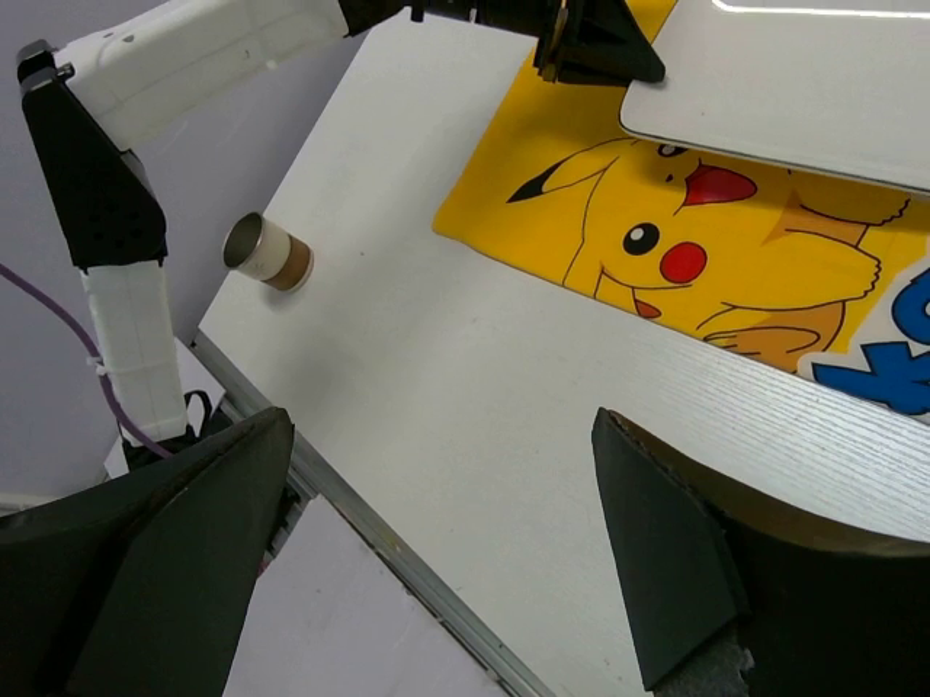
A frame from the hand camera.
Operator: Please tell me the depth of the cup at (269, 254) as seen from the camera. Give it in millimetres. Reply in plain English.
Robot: The cup at (269, 254) has a depth from the camera of 668 millimetres.
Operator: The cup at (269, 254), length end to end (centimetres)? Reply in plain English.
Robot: The real-world length of the cup at (269, 254) comes to approximately 11 centimetres.
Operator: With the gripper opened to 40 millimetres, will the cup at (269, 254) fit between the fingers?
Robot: No.
